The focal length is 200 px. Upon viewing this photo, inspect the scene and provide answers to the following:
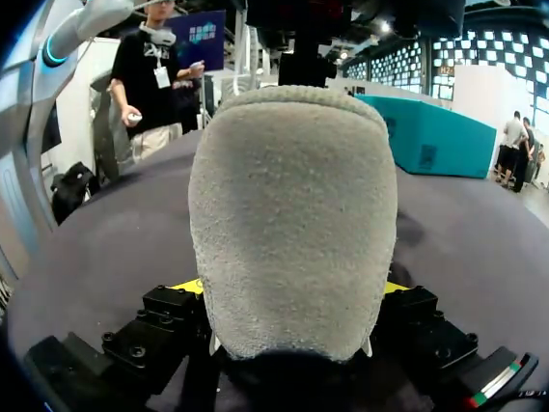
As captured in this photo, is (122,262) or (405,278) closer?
(405,278)

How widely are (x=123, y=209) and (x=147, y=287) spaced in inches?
6.92

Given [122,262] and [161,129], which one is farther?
[161,129]

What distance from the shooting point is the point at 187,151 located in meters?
0.503

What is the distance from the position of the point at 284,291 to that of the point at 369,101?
1.861ft

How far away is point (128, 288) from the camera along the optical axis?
0.130 meters

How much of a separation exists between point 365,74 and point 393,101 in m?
7.007

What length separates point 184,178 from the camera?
331 millimetres

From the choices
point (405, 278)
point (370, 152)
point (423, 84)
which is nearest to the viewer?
point (370, 152)

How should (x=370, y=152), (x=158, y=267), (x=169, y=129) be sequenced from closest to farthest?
(x=370, y=152), (x=158, y=267), (x=169, y=129)

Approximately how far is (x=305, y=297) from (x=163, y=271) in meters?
0.147

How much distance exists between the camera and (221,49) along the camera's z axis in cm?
135.4

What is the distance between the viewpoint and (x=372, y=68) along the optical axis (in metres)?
5.294

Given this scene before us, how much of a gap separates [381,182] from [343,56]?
24.970 feet

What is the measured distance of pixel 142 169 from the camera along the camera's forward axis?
0.402 metres

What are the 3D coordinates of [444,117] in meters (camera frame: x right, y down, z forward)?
(0.313, -0.167, 0.252)

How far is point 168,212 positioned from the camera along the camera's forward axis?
9.17 inches

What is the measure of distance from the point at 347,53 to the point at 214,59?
20.313 ft

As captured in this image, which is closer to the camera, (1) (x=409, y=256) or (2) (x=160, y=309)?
(2) (x=160, y=309)

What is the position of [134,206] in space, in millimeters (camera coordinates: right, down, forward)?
(-211, 1, 253)

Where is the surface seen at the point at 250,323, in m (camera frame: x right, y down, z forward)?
(-0.008, 0.036, 0.055)

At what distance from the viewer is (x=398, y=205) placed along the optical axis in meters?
0.228

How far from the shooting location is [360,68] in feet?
17.370
